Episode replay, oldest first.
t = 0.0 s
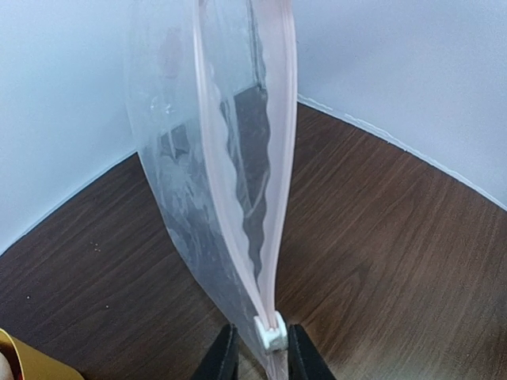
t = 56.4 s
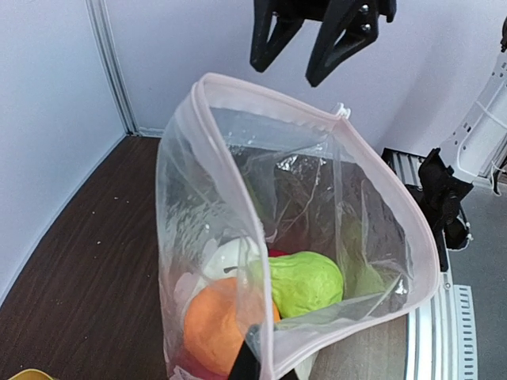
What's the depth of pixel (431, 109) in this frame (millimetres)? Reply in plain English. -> Maybe 483 millimeters.
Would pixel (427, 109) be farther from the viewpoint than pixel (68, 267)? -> Yes
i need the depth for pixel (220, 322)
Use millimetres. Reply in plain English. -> 172 millimeters.
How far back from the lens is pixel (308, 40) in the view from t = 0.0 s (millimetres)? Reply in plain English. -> The depth is 480 millimeters.
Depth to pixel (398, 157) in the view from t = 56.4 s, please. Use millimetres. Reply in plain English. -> Somewhere near 575 millimeters.
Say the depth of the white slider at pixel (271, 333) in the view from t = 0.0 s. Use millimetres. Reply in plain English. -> It's 85 millimeters away.
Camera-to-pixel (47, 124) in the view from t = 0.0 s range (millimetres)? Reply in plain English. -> 332 millimeters or so.
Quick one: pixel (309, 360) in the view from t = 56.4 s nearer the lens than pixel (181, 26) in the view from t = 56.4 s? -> Yes
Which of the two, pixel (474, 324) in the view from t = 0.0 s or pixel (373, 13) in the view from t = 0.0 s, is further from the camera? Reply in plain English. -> My answer is pixel (373, 13) in the view from t = 0.0 s.
